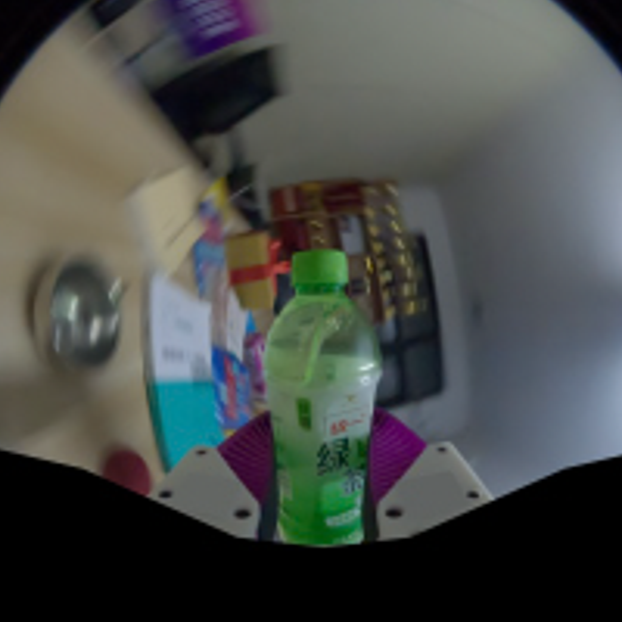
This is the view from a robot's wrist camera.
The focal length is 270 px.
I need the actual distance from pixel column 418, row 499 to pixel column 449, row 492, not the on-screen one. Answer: It comes to 1 centimeter.
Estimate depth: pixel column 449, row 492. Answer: Close to 7 centimeters.
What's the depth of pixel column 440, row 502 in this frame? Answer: Maybe 6 centimeters.
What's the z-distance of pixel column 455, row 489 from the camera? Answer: Maybe 7 centimeters.
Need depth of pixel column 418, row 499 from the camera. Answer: That's 7 centimeters.
